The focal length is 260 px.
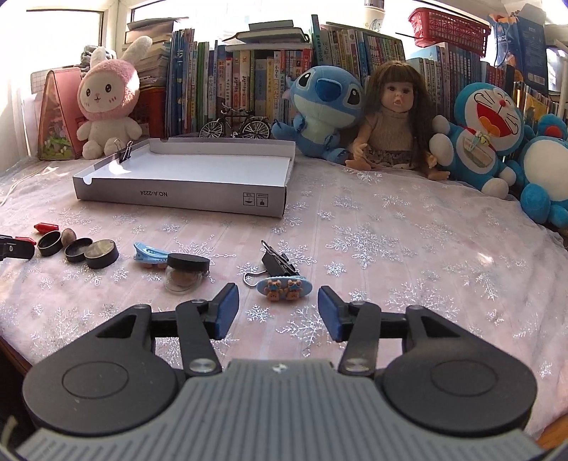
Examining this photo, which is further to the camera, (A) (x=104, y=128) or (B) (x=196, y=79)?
(B) (x=196, y=79)

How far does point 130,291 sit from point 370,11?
792 mm

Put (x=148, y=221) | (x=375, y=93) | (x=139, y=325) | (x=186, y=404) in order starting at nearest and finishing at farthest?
(x=186, y=404) < (x=139, y=325) < (x=148, y=221) < (x=375, y=93)

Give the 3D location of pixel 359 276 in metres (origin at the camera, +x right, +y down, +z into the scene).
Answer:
(0.065, 0.042, 0.210)

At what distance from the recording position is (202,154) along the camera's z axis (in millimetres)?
476

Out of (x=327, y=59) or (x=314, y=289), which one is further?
(x=327, y=59)

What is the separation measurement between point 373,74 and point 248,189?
361 millimetres

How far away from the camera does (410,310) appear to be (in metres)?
0.083

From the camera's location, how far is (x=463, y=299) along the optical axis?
0.591 feet

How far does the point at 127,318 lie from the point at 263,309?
0.112 metres

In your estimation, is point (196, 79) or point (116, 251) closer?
point (116, 251)

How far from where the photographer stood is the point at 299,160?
1.570 feet

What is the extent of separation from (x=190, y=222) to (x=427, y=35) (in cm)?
66.7

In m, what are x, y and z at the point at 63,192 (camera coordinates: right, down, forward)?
(-0.352, -0.053, 0.319)

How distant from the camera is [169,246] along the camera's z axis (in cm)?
22.7

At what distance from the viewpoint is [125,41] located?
0.511m

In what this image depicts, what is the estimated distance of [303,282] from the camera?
0.601 feet

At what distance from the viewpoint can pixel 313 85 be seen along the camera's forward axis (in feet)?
1.419

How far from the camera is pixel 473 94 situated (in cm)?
38.2

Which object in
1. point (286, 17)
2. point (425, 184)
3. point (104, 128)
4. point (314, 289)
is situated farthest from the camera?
point (286, 17)

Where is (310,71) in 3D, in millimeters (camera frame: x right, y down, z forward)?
(57, -294, 442)

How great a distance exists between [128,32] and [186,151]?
1.516ft

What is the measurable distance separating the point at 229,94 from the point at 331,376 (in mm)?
653
